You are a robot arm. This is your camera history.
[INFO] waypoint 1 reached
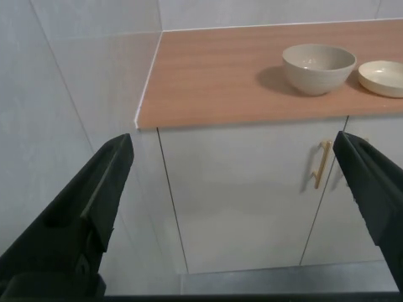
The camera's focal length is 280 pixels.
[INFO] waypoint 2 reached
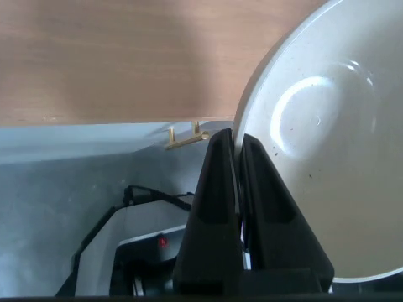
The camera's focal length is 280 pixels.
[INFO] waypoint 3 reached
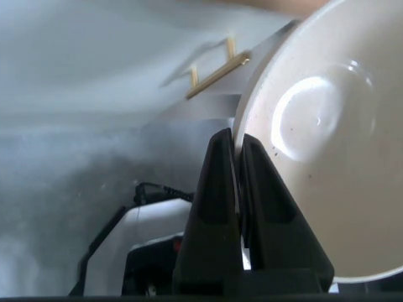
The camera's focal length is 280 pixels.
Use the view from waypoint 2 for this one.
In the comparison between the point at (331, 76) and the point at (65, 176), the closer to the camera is the point at (331, 76).
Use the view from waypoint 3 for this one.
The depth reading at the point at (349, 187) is seventeen centimetres.
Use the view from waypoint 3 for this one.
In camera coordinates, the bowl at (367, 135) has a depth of seventeen centimetres.
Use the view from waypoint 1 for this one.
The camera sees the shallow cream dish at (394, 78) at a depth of sixty centimetres.
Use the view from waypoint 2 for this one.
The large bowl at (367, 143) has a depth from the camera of seventeen centimetres.
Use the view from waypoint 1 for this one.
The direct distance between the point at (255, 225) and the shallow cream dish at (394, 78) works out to fifty-one centimetres.
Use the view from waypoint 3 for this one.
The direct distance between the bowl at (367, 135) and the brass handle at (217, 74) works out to seventeen centimetres.
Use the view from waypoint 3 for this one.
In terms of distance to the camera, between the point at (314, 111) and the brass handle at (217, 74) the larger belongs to the brass handle at (217, 74).
